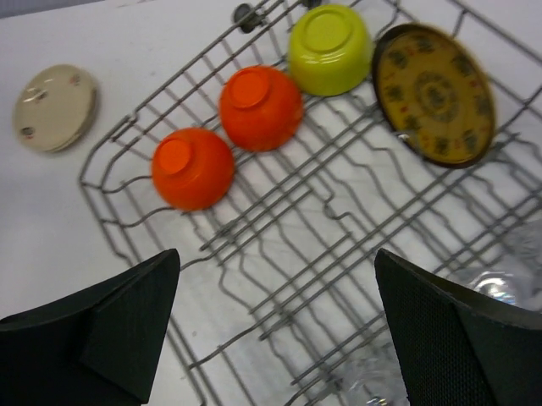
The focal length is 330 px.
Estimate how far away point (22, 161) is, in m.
0.543
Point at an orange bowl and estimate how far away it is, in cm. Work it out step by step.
Location: (260, 99)
Opposite edges: (261, 65), (261, 150)
Size in the image = 150 − 65 = 85 px
Physical size ≈ 9.9 cm
Depth = focal length × physical size ÷ size in the image = 330 × 9.9 ÷ 85 = 38.4 cm
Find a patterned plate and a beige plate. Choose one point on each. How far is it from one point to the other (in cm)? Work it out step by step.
Patterned plate: at (434, 95), depth ≈ 31.8 cm
Beige plate: at (55, 106), depth ≈ 54.6 cm
Difference in the image plane ≈ 52.3 cm
Depth difference = 54.6 − 31.8 = 22.8 cm
Total distance = √(difference in the image plane² + depth difference²) = √(52.3² + 22.8²) = 57.1 cm
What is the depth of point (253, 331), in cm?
38.3
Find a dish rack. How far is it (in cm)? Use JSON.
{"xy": [277, 306], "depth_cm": 37.7}
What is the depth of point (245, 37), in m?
0.485
